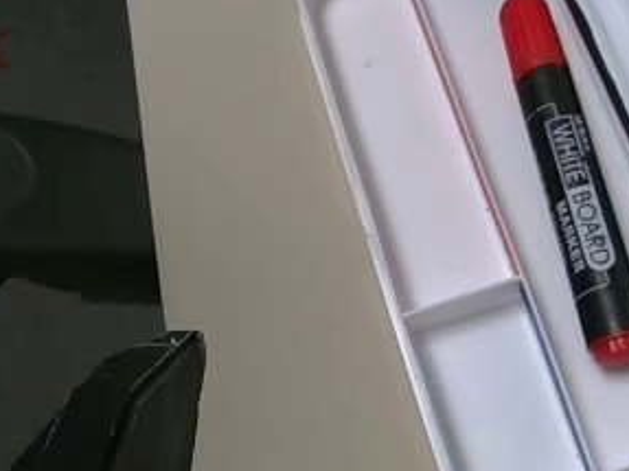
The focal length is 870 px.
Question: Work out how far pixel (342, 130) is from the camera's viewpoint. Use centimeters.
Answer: It's roughly 28.3 cm from the lens.

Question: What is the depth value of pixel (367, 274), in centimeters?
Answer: The depth is 26.4 cm.

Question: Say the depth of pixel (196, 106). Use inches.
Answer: That's 11.9 in.

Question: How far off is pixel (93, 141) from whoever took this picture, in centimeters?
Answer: About 51.7 cm.

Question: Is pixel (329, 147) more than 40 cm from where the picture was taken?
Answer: No

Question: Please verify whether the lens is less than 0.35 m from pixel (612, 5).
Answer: Yes

